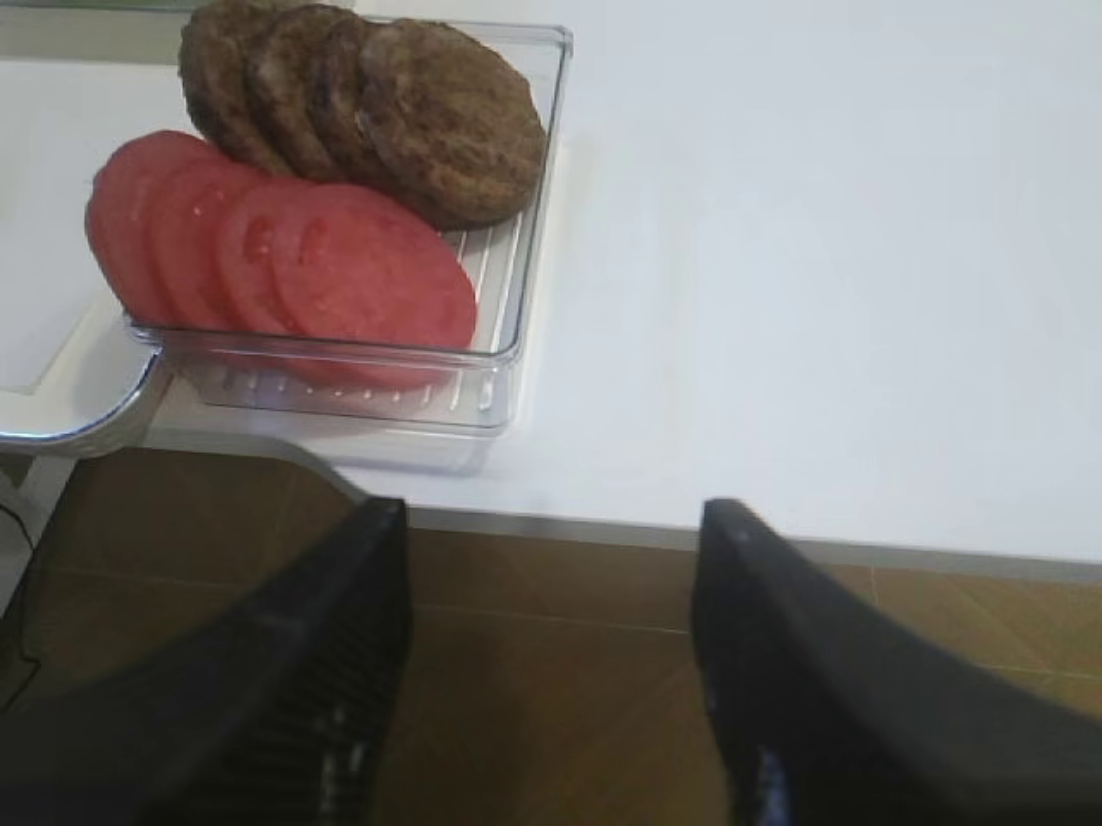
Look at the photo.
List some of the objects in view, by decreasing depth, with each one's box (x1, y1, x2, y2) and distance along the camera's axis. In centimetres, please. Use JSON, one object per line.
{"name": "brown burger patty", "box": [362, 21, 546, 224], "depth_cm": 35.1}
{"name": "brown burger patty", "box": [245, 5, 356, 181], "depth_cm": 33.2}
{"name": "brown burger patty", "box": [179, 0, 291, 174], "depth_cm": 32.7}
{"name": "clear plastic tray", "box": [133, 22, 572, 434], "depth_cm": 32.4}
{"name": "red tomato slice", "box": [272, 184, 477, 389], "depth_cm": 31.3}
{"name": "red tomato slice", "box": [215, 179, 312, 334], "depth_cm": 29.8}
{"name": "red tomato slice", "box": [148, 160, 265, 330], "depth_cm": 29.3}
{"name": "red tomato slice", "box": [86, 131, 220, 325], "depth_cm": 27.7}

